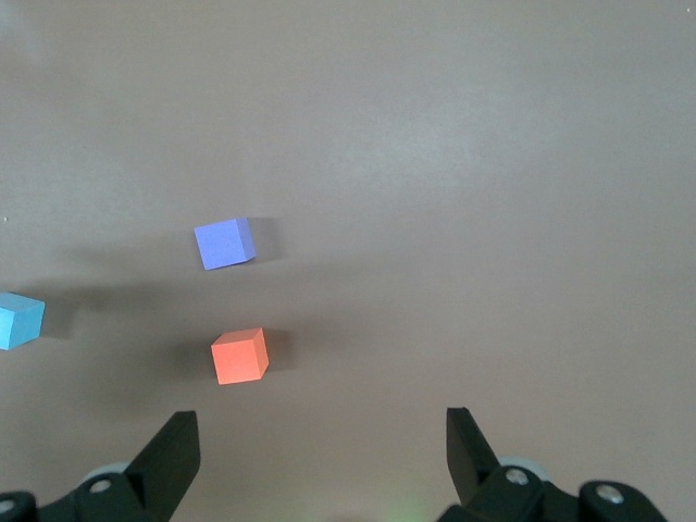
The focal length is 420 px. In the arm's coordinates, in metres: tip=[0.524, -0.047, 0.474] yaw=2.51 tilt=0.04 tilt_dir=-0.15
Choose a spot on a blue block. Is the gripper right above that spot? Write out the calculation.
Blue block: at (225, 241)
Going straight down, the gripper lands at: (351, 259)
Offset right in the picture ≈ -0.169 m
Offset up in the picture ≈ 0.033 m
Picture right, in the arm's axes = (cos(yaw), sin(yaw)) = (cos(2.51), sin(2.51)) = (-0.807, 0.590)
Picture up, in the arm's axes = (-sin(yaw), cos(yaw)) = (-0.590, -0.807)
Move = offset right × picture right + offset up × picture up = -0.169 × (-0.807, 0.590) + 0.033 × (-0.590, -0.807) = (0.117, -0.126) m
Target = tip + move = (0.524, -0.047) + (0.117, -0.126) = (0.641, -0.173) m
Length of the move = √(0.117² + (-0.126)²) = 0.172 m
Lined up (within 0.02 m)? 0.172 ≥ 0.02, so no
